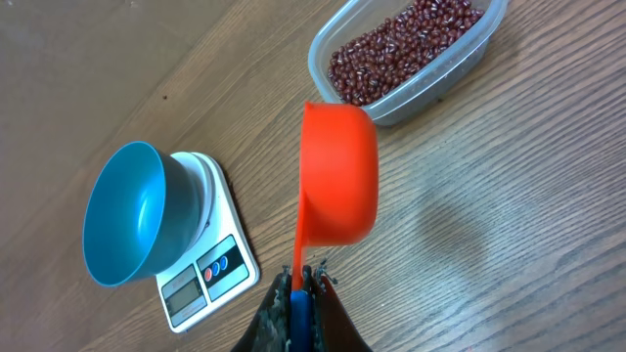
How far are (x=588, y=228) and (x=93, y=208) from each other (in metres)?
0.51

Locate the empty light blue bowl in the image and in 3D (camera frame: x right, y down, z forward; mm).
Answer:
(128,215), at (-249, 56, 432)

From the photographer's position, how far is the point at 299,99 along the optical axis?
399 mm

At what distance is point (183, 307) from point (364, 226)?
37.2cm

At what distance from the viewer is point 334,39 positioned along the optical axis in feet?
1.01

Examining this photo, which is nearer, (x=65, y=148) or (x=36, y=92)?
(x=36, y=92)

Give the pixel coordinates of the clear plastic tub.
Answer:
[460, 72]

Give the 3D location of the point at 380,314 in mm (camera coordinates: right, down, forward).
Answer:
(63, 126, 286)

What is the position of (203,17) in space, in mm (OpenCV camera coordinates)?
(-179, -264, 530)

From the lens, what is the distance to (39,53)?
481 mm

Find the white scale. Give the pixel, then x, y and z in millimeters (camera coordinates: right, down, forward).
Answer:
[211, 269], at (-119, 114, 381)

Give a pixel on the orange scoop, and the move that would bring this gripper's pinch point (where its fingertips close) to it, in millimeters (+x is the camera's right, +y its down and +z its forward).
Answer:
[336, 171], offset (8, -36, 0)

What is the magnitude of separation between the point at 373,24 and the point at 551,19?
0.498 feet

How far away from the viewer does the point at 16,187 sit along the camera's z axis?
0.67 meters

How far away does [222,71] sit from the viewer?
49.8cm

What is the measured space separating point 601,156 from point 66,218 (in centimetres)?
85.4

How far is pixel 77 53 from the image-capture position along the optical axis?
19.73 inches

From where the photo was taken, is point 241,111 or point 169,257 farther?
point 241,111

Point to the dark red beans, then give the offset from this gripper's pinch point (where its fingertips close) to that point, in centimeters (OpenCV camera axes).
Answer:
(401,49), offset (8.3, -14.9, 19.5)

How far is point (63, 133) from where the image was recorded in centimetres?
60.7

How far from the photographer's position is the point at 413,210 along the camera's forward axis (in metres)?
0.29

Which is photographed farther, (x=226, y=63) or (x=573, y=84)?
(x=226, y=63)
